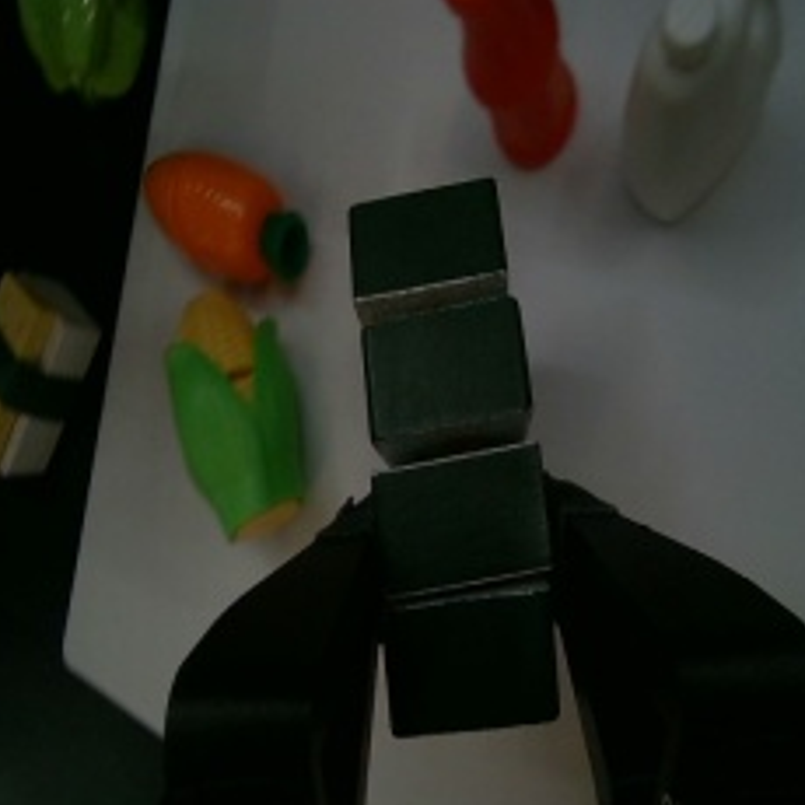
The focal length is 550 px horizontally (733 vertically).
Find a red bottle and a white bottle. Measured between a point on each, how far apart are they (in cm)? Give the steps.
Red bottle: at (516, 64), depth ≈ 14.9 cm
White bottle: at (705, 106), depth ≈ 13.3 cm
Gap in the image plane ≈ 4.7 cm
Depth gap = 14.9 - 13.3 = 1.6 cm
Straight-line distance = √(gap in the image plane² + depth gap²) = √(4.7² + 1.6²) = 5.0 cm
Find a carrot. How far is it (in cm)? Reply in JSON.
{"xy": [225, 208], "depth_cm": 20.4}
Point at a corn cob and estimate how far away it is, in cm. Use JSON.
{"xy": [232, 414], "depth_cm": 18.8}
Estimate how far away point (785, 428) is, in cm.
15.5
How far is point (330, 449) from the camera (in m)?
0.213
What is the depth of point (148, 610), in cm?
24.6
